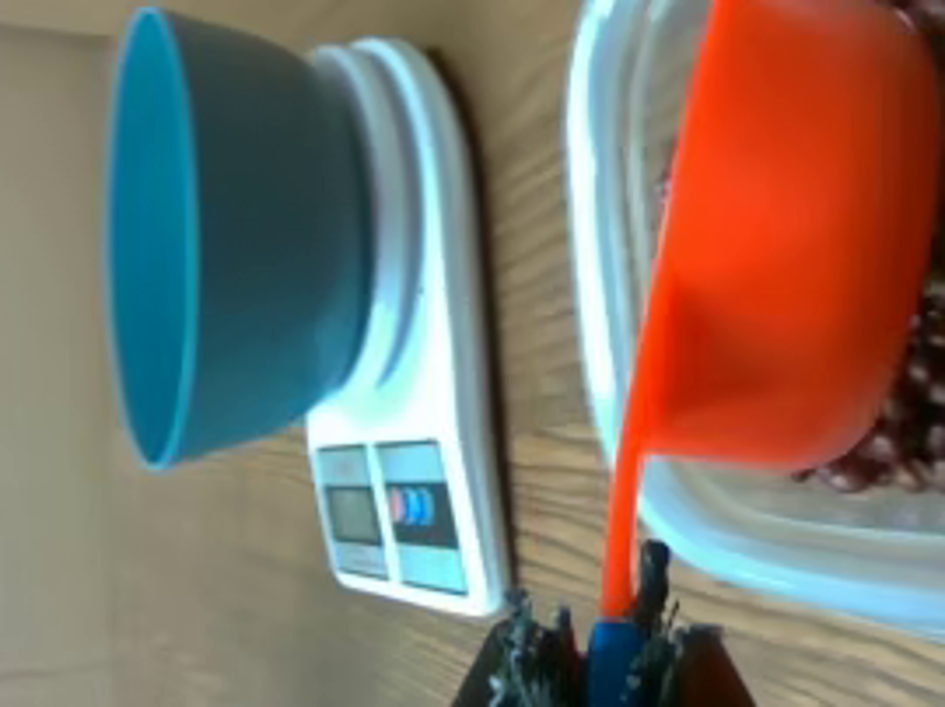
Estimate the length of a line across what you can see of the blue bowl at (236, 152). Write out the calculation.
Physical size: about 13.8 cm
Opposite edges: (238, 33), (238, 442)
Apparent size = 442 - 33 = 409 px
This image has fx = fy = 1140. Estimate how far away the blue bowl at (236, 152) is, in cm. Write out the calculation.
Depth = focal length * physical size / apparent size = 1140 * 13.8 / 409 = 38.5 cm
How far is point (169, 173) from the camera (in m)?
0.479
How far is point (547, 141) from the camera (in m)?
0.375
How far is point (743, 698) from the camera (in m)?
0.078
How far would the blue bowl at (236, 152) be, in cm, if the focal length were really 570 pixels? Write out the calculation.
Depth = focal length * physical size / apparent size = 570 * 13.8 / 409 = 19.2 cm
